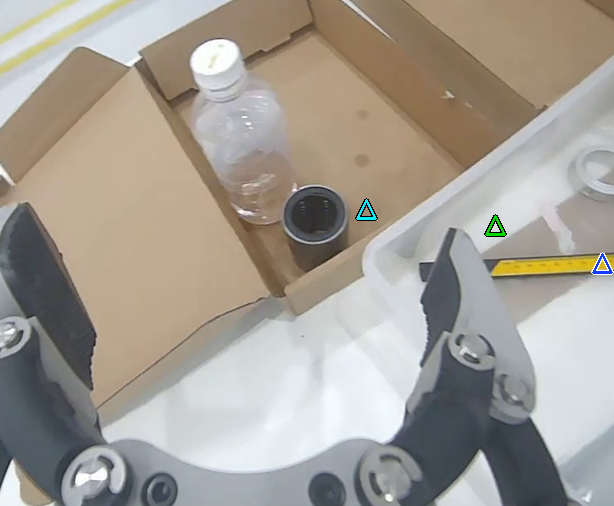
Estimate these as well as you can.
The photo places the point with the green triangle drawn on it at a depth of 0.36 metres.
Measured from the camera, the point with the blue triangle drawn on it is 0.34 metres away.
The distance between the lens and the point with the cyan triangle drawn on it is 0.38 metres.
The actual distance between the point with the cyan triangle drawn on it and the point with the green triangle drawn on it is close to 0.11 metres.
